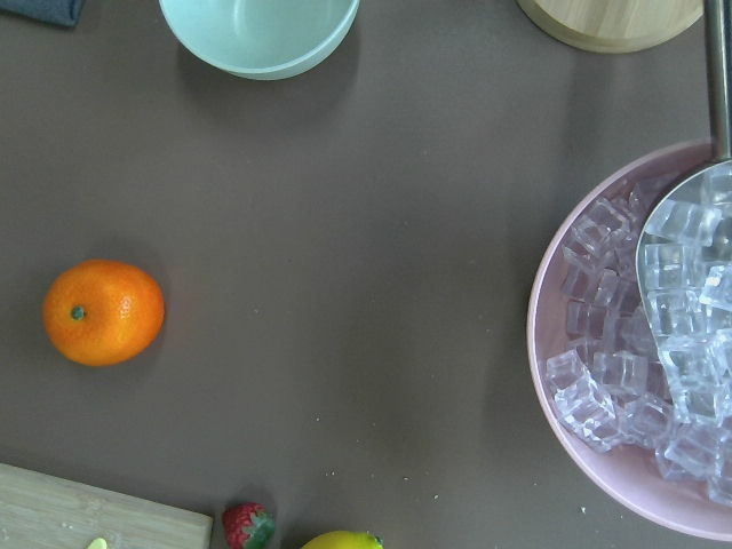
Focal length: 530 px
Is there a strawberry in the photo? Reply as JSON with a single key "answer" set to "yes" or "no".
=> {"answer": "yes"}
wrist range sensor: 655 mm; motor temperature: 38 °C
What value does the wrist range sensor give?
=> It reads 655 mm.
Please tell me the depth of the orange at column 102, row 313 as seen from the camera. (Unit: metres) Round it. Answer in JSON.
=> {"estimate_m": 0.34}
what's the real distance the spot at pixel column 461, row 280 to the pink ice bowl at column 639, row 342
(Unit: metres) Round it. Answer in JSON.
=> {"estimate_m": 0.12}
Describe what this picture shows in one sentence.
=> A grey-brown surface holds an orange citrus fruit, a strawberry, part of a yellow fruit, a pale green bowl, wooden items and a pink bowl of clear cubes with a metal scoop.
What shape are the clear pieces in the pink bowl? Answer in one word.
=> Cubes
